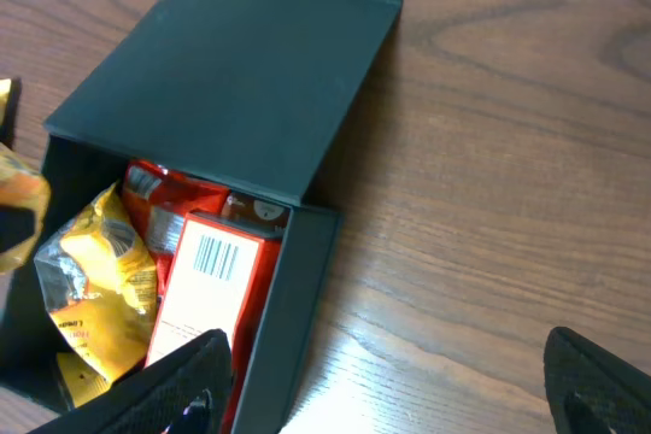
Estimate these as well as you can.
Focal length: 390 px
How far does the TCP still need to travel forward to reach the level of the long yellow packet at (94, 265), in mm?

roughly 151 mm

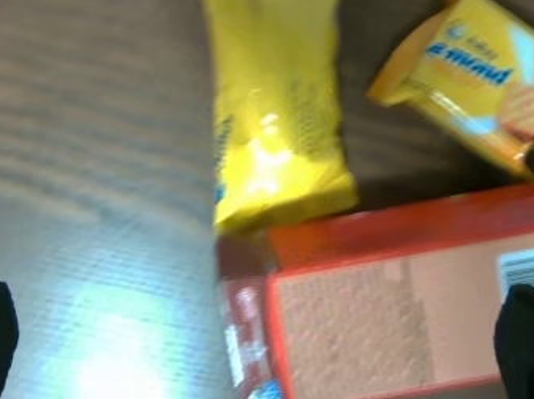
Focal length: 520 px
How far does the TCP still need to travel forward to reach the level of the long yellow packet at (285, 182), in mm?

roughly 107 mm

